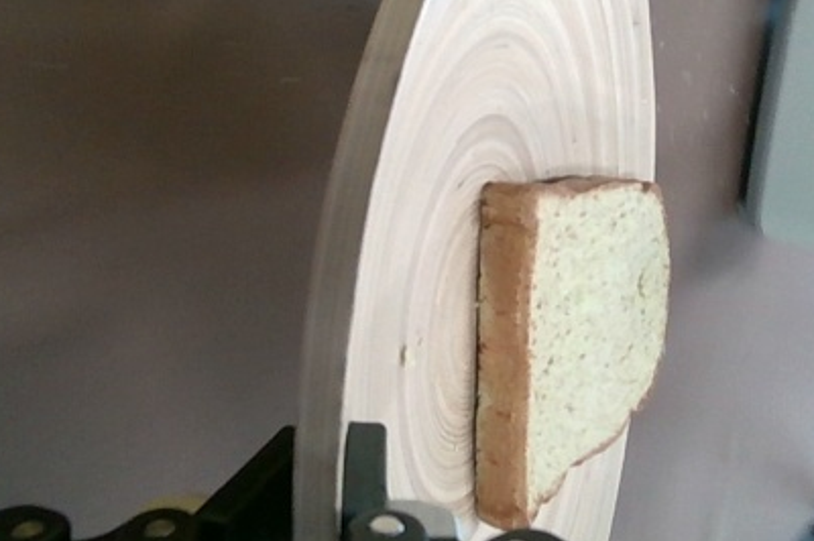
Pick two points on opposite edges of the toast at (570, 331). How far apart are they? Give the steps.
Real size ≈ 10.7 cm
Edges: (567, 478), (575, 177)
Size in the image = √((575 − 567)² + (478 − 177)²) = 301 px
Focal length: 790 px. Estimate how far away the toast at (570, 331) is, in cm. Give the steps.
Depth = focal length × real size ÷ size in the image = 790 × 10.7 ÷ 301 = 28.1 cm
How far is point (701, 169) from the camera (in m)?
0.610
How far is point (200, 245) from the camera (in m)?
0.291
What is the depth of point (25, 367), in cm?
25.2
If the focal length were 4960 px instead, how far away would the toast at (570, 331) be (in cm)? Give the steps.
Depth = focal length × real size ÷ size in the image = 4960 × 10.7 ÷ 301 = 176.3 cm
